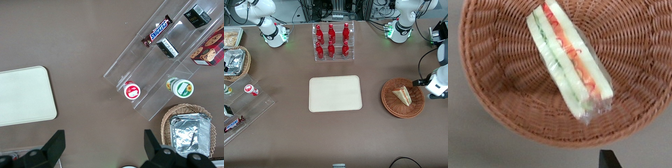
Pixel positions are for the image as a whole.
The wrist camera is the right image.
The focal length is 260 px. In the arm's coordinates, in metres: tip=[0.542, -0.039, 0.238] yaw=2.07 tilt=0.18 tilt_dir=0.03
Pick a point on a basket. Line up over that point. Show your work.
Basket: at (494, 4)
Where the gripper would land: (547, 53)
Error right in the image ≈ -0.068 m
Error up in the image ≈ 0.071 m
Image right, in the arm's axes = (cos(yaw), sin(yaw)) = (cos(2.07), sin(2.07)) = (-0.479, 0.878)
Image up, in the arm's axes = (-sin(yaw), cos(yaw)) = (-0.878, -0.479)
Move = error right × image right + error up × image up = -0.068 × (-0.479, 0.878) + 0.071 × (-0.878, -0.479) = (-0.030, -0.094) m
Target = tip + move = (0.542, -0.039) + (-0.030, -0.094) = (0.512, -0.133) m
Distance to move = √((-0.030)² + (-0.094)²) = 0.099 m
Lined up before the move (within 0.02 m)? 0.099 ≥ 0.02, so no
